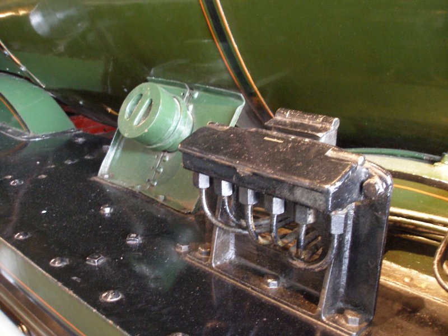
depth check: the green cylindrical filler vs point (362, 168), which is farther
green cylindrical filler
How far is point (427, 275) from me, looking through this camera (metres)? Roughly is fine. Just the number.
1.3
How much distance separates the camera from point (301, 57) (metres)? Roughly is fine. Just the number.
1.4
How far do you reckon the green cylindrical filler seen at (155, 117) is from point (427, 275) (metres)? Roughly is fine. Just the number.
0.6
Quick check: how far is point (362, 168) from point (359, 101) (metres)? Roughly is fine. Just the number.
0.3
From the viewpoint of this shot, is point (359, 101) under 2 meters away? Return a boolean.
true
